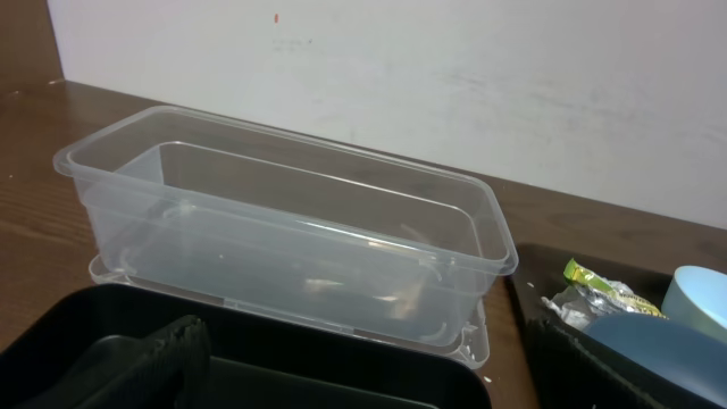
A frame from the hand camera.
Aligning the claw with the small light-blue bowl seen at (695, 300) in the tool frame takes 30 cm right and 15 cm down.
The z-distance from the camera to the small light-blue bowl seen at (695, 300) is 33 cm.
